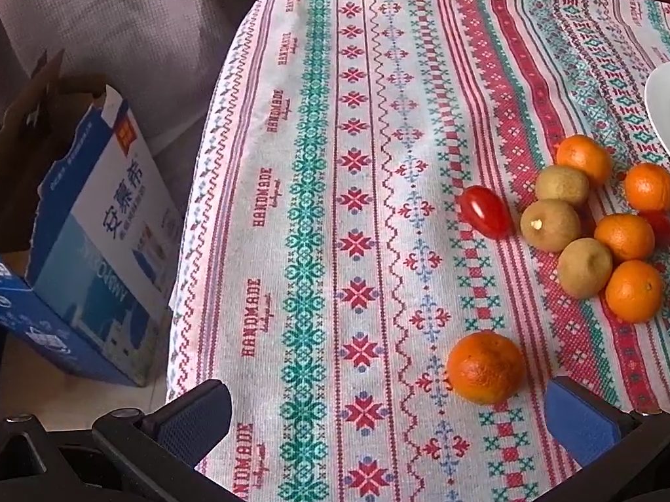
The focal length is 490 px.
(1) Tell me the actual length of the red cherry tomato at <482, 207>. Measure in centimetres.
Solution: Roughly 3.2cm
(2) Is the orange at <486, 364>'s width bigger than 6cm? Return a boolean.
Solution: False
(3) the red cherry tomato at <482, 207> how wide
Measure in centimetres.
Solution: Roughly 2.1cm
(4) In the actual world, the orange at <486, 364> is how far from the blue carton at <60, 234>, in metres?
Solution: Roughly 0.381m
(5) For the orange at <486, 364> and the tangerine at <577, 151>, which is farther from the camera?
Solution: The tangerine
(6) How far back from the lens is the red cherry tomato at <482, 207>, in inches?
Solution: Roughly 9.4in
